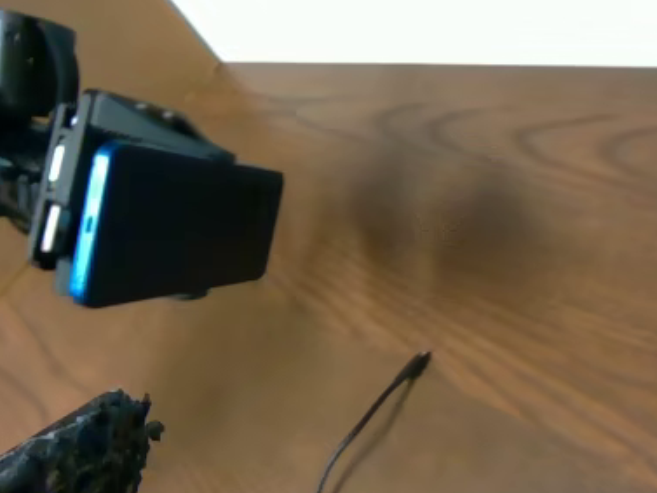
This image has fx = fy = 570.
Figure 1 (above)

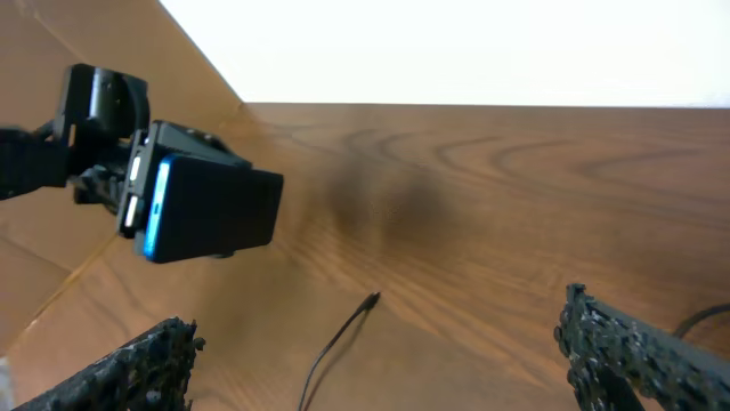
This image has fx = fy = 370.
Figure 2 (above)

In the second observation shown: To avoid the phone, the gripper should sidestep right.
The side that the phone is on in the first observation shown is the left.
